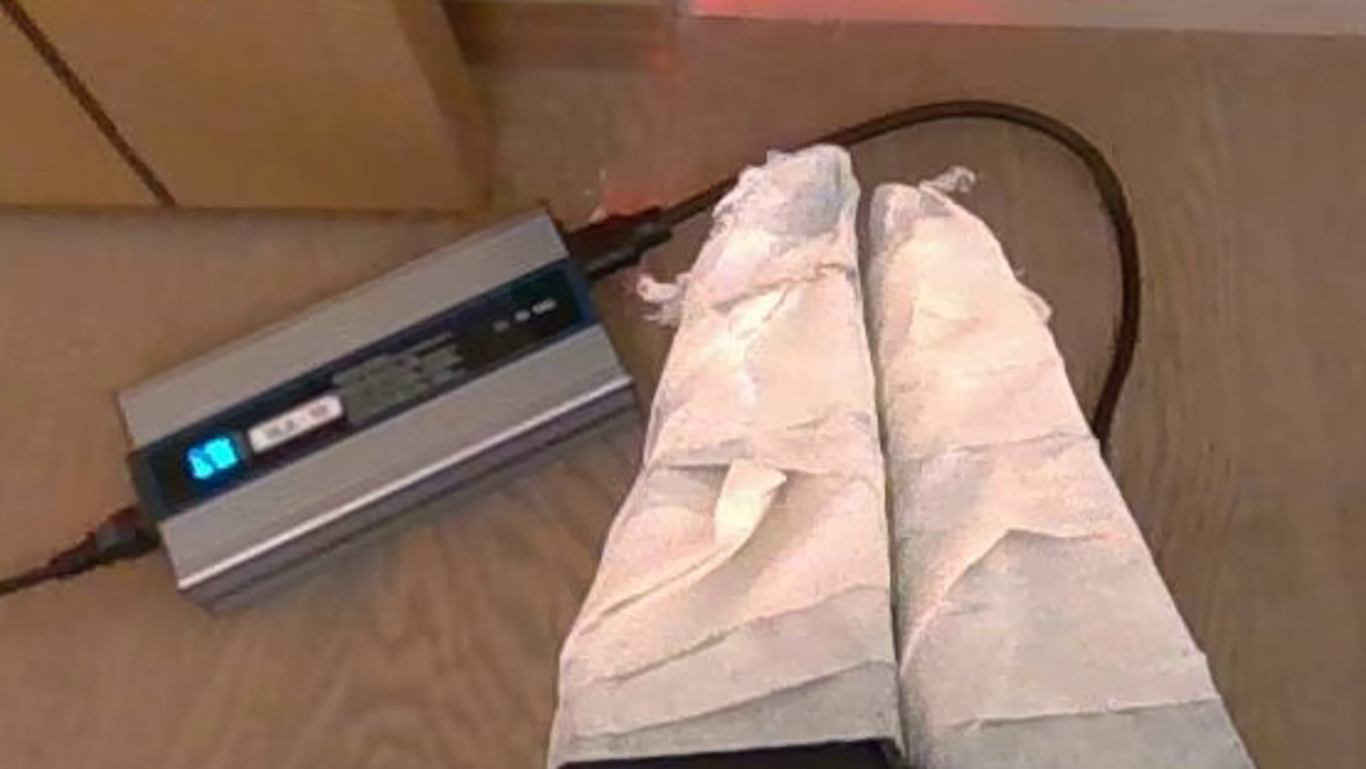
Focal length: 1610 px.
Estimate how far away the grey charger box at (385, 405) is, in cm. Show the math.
Actual size ≈ 22.2 cm
Opposite edges: (149, 511), (595, 312)
Size in the image = √((595 - 149)² + (511 - 312)²) = 488 px
Distance from the camera = focal length × actual size / size in the image = 1610 × 22.2 / 488 = 73.2 cm
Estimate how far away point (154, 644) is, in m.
0.760
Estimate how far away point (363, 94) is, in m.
0.720
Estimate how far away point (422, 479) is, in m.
0.730
